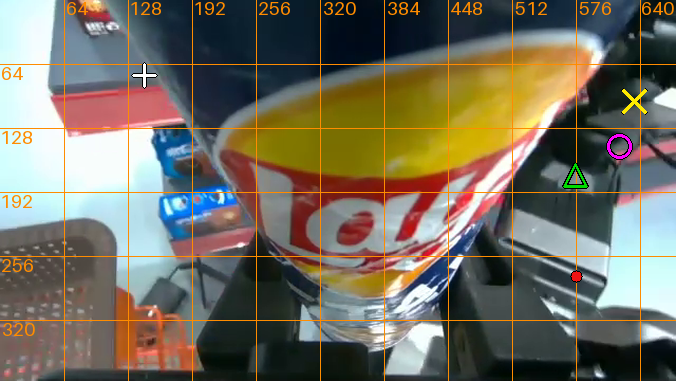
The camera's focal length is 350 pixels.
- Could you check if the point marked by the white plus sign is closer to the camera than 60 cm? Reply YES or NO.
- YES
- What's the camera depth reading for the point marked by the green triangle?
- Around 51.9 cm.
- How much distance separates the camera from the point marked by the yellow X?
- It's about 42.8 cm away.
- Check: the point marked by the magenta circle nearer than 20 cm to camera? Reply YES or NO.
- NO
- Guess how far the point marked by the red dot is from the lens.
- 45.2 cm from the camera.
